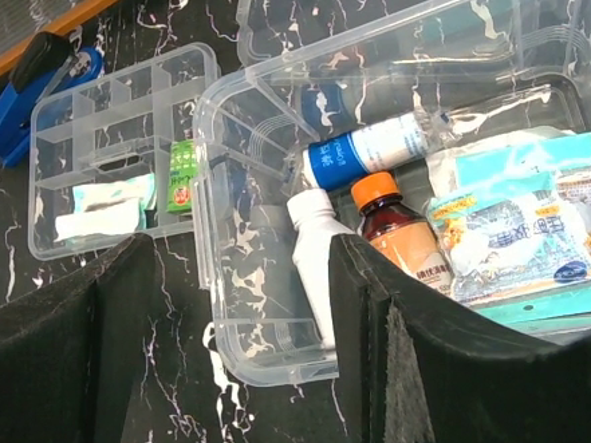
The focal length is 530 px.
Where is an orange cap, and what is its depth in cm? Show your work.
Location: (379, 185)
Edges: (352, 197), (393, 180)
Apparent size = sqrt((393 - 352)^2 + (197 - 180)^2) = 44 px
Actual size ≈ 2.8 cm
Distance = focal length * actual size / apparent size = 530 * 2.8 / 44 = 33.7 cm
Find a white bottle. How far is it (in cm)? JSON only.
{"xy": [311, 212], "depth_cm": 35.0}
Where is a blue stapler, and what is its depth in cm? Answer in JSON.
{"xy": [48, 68], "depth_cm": 48.2}
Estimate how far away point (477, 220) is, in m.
0.297
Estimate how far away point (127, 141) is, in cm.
47.5
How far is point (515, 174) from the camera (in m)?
0.301
